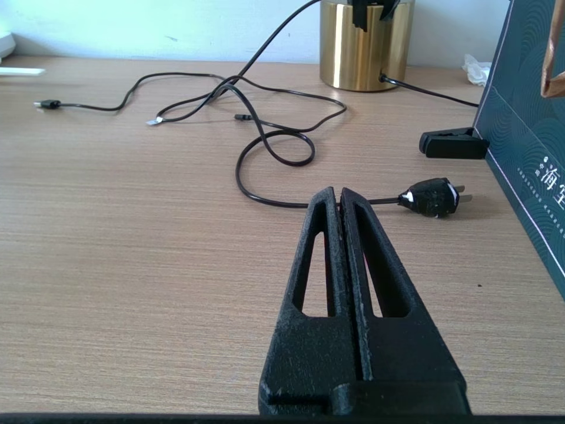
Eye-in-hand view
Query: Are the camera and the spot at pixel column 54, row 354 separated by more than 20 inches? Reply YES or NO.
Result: NO
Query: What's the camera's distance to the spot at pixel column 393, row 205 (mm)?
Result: 320
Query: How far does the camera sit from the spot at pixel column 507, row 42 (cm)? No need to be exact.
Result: 33
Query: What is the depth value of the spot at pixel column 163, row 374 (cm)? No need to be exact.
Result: 21
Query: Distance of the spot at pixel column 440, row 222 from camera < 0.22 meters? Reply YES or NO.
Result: NO
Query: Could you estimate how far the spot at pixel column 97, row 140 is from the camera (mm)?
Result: 415
